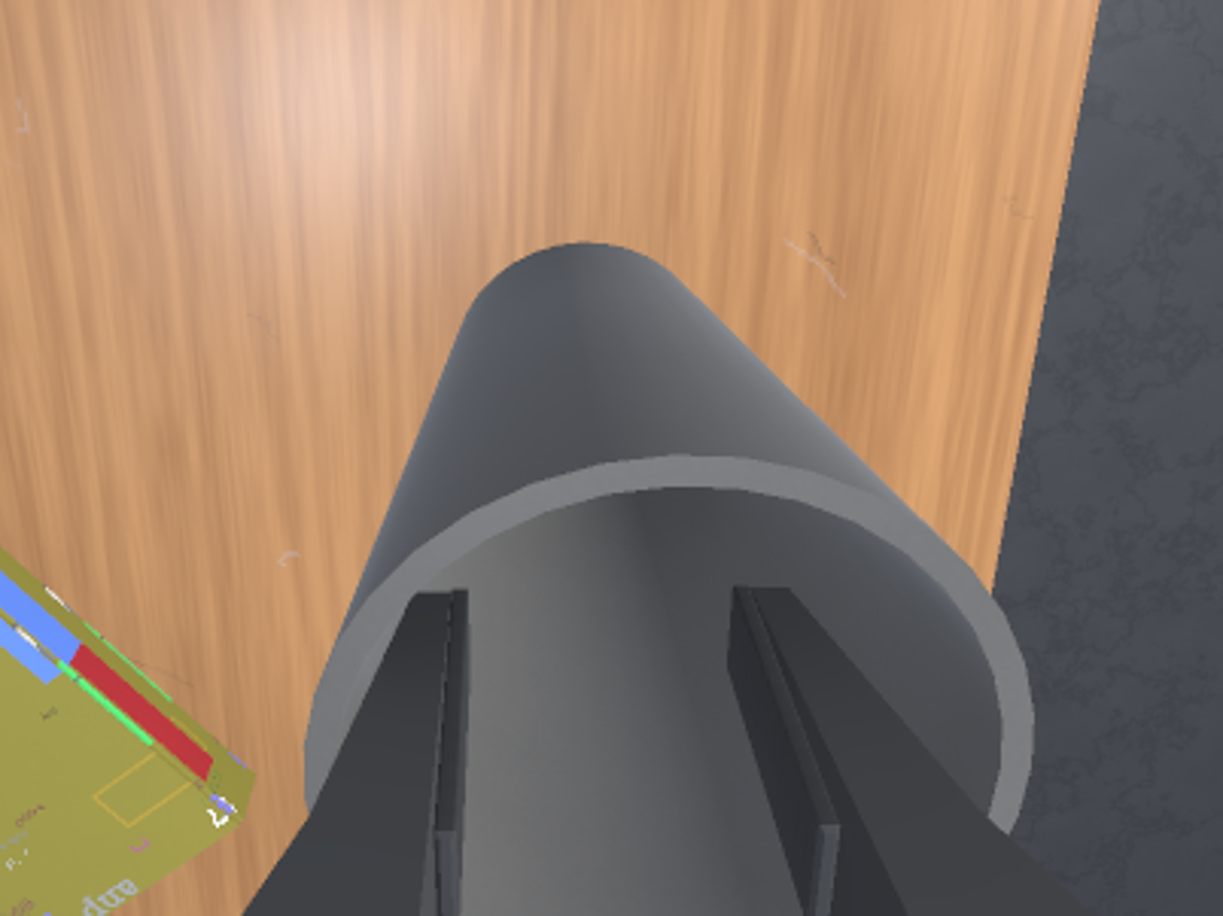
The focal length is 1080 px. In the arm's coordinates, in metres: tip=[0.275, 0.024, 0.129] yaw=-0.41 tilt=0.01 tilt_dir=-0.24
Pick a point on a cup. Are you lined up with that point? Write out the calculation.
Cup: pixel (628, 646)
Spot straight below the gripper: (556, 344)
Gap right in the picture ~ 0.009 m
Gap up in the picture ~ -0.033 m
Picture right, in the arm's axes = (cos(yaw), sin(yaw)) = (cos(-0.41), sin(-0.41)) = (0.917, -0.399)
Picture up, in the arm's axes = (-sin(yaw), cos(yaw)) = (0.399, 0.917)
Move = gap right * picture right + gap up * picture up = 0.009 * (0.917, -0.399) + (-0.033) * (0.399, 0.917) = (-0.005, -0.034) m
Goal = tip + move = (0.275, 0.024) + (-0.005, -0.034) = (0.270, -0.010) m
Length of the move = sqrt((-0.005)**2 + (-0.034)**2) = 0.034 m
Lined up (within 0.02 m)? 0.034 >= 0.02, so no
